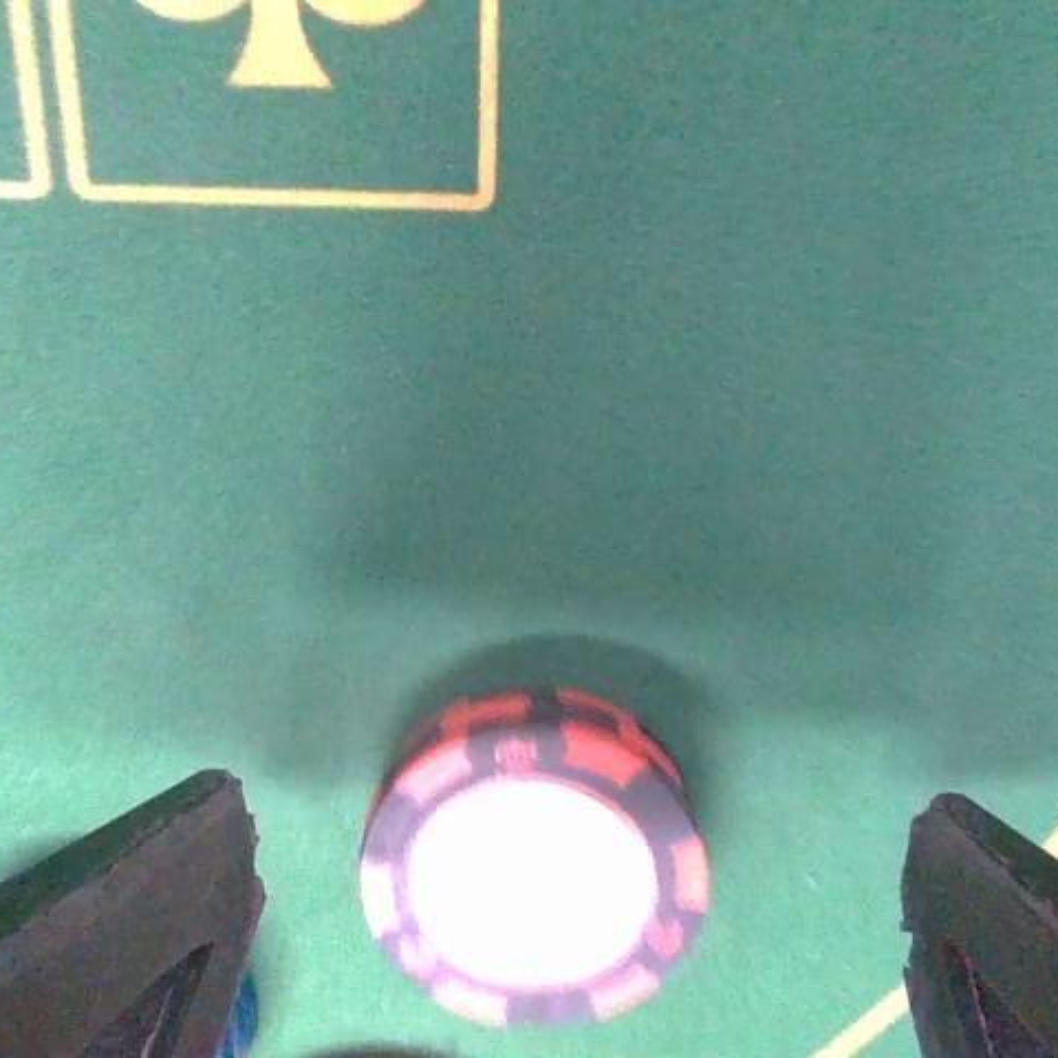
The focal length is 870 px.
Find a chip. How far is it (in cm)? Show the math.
Location: (536, 865)
Edges: (361, 862), (703, 851)
Apparent size = √((703 − 361)² + (862 − 851)²) = 342 px
True size ≈ 3.9 cm
Distance from the camera = focal length × true size ÷ apparent size = 870 × 3.9 ÷ 342 = 9.9 cm
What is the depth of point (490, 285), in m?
0.090
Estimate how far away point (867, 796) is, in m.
0.106
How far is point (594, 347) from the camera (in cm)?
9.1
